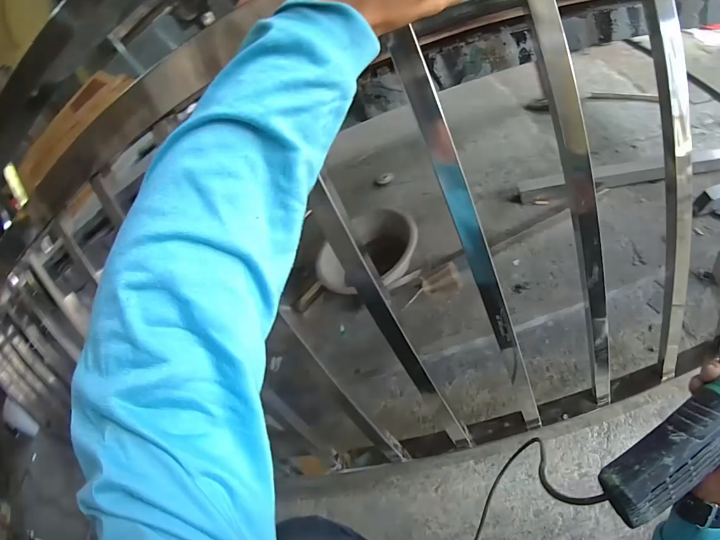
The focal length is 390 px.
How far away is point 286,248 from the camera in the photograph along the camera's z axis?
237 millimetres

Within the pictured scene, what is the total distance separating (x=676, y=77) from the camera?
250 millimetres

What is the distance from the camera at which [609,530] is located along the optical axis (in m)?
0.501

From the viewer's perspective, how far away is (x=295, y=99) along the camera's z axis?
0.642 ft

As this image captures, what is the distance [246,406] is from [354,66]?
204 mm

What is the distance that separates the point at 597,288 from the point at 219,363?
0.414 m

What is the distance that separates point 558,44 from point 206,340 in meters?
0.339

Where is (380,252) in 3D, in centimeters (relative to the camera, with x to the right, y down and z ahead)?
(6.0, -5.0, 111.3)

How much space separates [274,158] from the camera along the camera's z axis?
0.688 ft

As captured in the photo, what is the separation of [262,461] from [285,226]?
0.456 feet

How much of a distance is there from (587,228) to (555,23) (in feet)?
0.711

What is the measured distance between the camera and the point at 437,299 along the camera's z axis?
3.420 ft

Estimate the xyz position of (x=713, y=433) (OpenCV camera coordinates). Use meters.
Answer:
(0.232, 0.118, 0.168)

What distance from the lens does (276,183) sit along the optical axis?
0.217m

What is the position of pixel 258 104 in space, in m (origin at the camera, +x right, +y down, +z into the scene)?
(-0.057, -0.085, 0.189)

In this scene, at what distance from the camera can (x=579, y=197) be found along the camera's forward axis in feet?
1.123

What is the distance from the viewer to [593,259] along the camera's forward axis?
379mm
